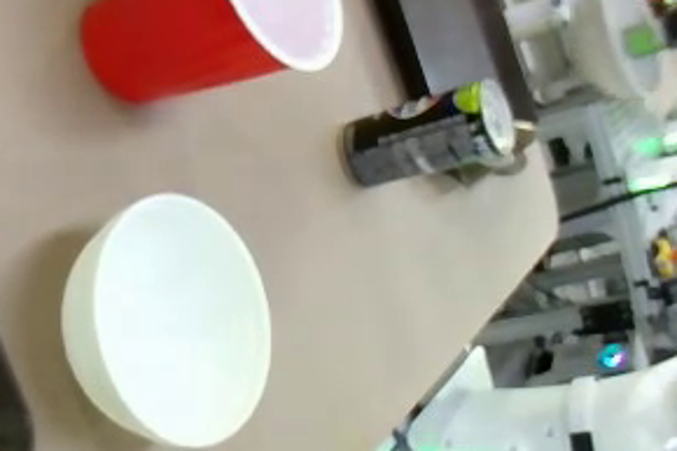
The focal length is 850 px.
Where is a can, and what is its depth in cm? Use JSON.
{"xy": [454, 129], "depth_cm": 53.6}
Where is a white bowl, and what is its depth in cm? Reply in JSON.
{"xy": [164, 302], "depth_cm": 37.3}
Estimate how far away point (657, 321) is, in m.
2.358
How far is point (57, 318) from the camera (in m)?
0.374
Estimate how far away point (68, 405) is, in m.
0.370
